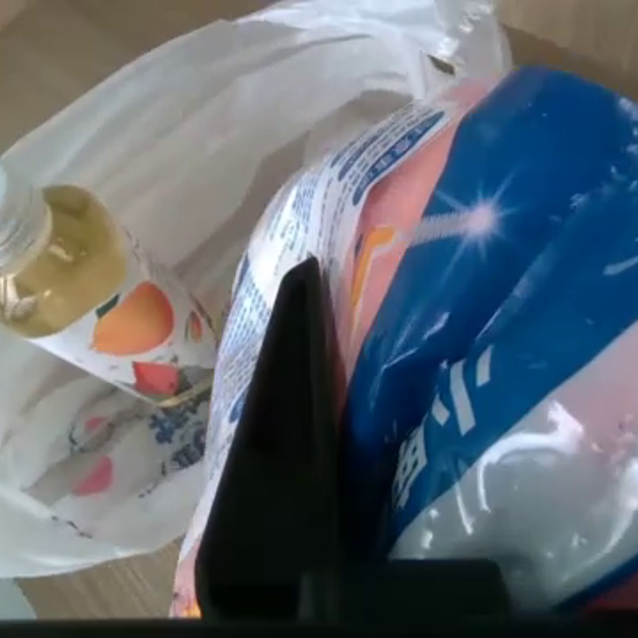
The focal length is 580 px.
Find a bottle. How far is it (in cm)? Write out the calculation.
Position in the image: (73, 289)
Edge pixels: (23, 336), (124, 232)
Apparent span = √((124 - 23)² + (336 - 232)²) = 145 px
Real span ≈ 6.0 cm
Distance = focal length × real span / apparent span = 580 × 6.0 / 145 = 24.0 cm
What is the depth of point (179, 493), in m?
0.285
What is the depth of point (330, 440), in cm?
7.9
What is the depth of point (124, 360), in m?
0.284
